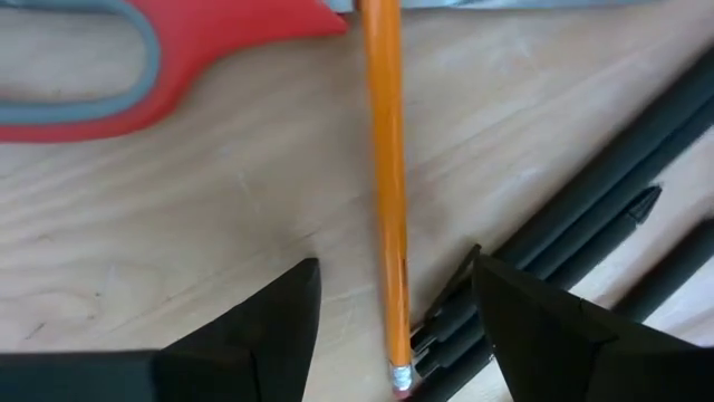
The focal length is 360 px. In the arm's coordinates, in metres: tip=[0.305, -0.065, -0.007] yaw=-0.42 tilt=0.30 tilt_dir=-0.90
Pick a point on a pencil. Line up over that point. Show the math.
Pencil: pixel (387, 190)
Where the gripper would land: (393, 267)
Offset right in the image ≈ -0.004 m
Offset up in the image ≈ 0.028 m
Image right, in the arm's axes = (cos(yaw), sin(yaw)) = (cos(-0.42), sin(-0.42)) = (0.913, -0.408)
Image up, in the arm's axes = (-sin(yaw), cos(yaw)) = (0.408, 0.913)
Move = offset right · image right + offset up · image up = -0.004 · (0.913, -0.408) + 0.028 · (0.408, 0.913) = (0.008, 0.027) m
Target = tip + move = (0.305, -0.065) + (0.008, 0.027) = (0.313, -0.038) m
Length of the move = √(0.008² + 0.027²) = 0.028 m
Lined up to begin with (within 0.02 m)? 0.028 ≥ 0.02, so no
